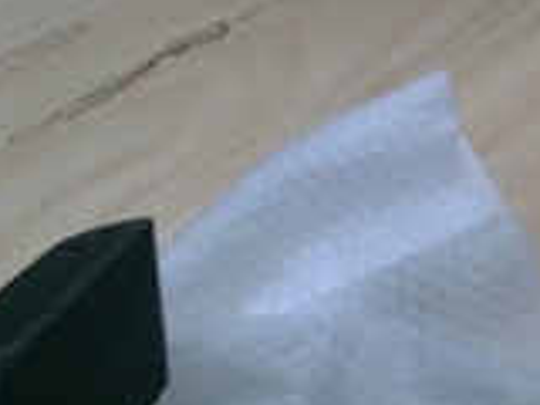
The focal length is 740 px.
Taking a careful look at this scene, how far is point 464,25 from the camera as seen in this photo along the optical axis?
0.626 ft

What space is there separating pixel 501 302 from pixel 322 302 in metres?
0.037

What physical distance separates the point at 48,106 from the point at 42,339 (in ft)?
0.427

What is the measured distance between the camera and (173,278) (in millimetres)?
148

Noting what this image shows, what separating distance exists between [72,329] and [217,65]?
125mm

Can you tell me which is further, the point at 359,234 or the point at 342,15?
the point at 342,15

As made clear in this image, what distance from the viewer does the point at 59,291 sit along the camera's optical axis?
3.15 inches

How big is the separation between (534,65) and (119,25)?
0.111 m

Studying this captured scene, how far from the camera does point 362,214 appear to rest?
15.5 cm

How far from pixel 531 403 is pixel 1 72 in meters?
0.153

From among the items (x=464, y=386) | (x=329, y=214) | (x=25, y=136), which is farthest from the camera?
(x=25, y=136)

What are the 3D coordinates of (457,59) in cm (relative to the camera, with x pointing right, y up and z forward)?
(4.9, 3.7, 18.5)

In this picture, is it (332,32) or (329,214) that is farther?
(332,32)

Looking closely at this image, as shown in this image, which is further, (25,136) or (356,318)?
(25,136)

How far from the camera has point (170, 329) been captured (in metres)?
0.144

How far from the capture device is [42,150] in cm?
18.7

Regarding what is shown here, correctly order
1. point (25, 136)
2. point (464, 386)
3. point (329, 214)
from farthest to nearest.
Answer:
point (25, 136)
point (329, 214)
point (464, 386)

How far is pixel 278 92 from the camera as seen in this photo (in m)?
0.187

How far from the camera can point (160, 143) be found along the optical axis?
0.601 ft

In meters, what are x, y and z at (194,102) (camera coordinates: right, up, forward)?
(-0.018, 0.025, 0.189)

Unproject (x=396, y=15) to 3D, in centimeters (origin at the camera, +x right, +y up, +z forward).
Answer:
(3.5, 5.1, 19.6)

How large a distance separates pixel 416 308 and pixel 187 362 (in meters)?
0.045

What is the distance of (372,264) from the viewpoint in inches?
5.95
